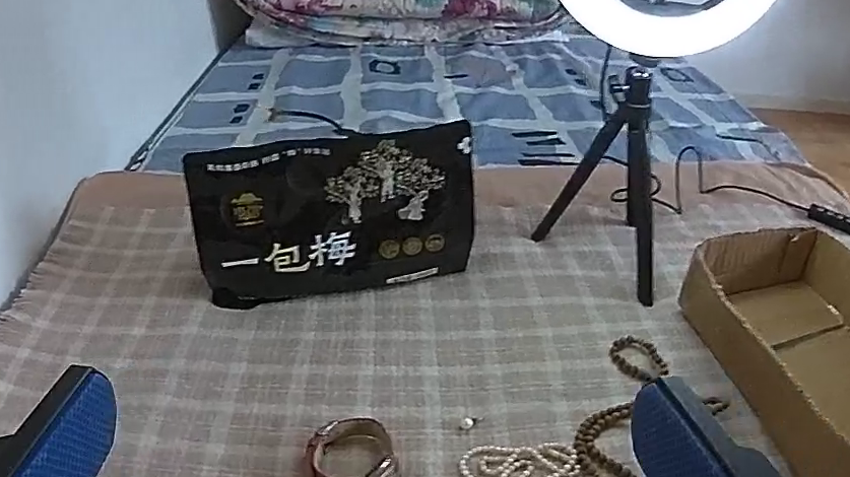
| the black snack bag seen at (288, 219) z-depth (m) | 0.50 |
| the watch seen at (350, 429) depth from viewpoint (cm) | 40 |
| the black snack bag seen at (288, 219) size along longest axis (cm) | 23 |
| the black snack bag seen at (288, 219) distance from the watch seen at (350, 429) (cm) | 18 |
